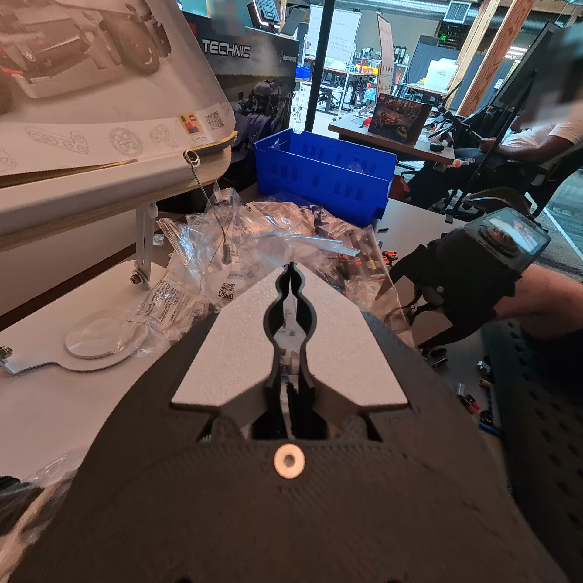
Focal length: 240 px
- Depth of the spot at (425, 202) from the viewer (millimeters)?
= 2008
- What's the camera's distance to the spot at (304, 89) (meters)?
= 4.471
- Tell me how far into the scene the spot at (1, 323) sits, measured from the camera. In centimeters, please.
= 25.8
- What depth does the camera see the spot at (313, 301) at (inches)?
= 4.0
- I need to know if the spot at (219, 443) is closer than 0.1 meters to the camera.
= yes
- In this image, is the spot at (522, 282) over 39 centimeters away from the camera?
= no
